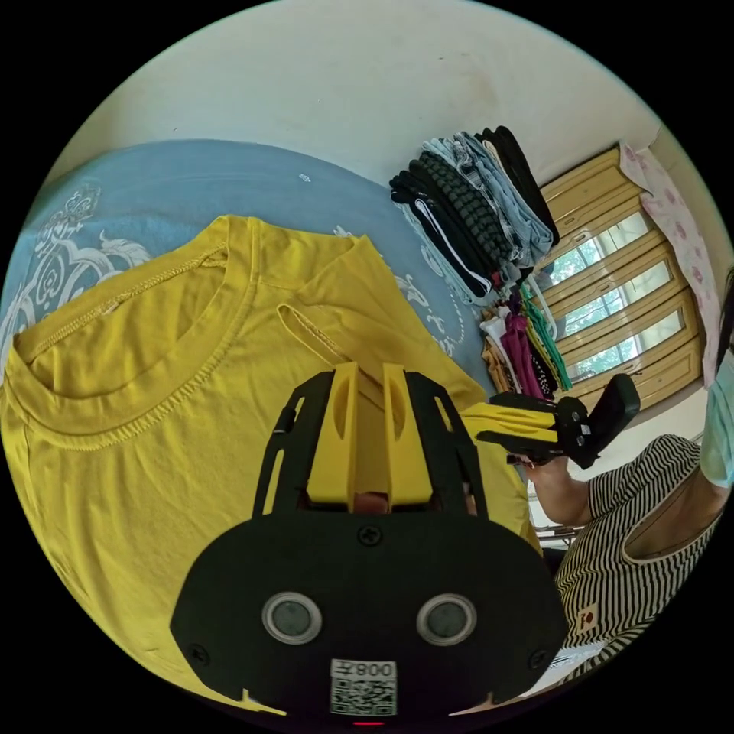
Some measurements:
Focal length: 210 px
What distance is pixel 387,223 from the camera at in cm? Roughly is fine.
43 cm
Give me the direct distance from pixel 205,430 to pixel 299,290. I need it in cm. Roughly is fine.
15 cm
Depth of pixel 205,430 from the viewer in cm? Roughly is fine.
12 cm
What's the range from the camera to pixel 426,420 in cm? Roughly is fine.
9 cm
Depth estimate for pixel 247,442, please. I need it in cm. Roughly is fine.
14 cm
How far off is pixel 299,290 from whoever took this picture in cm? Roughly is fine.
20 cm
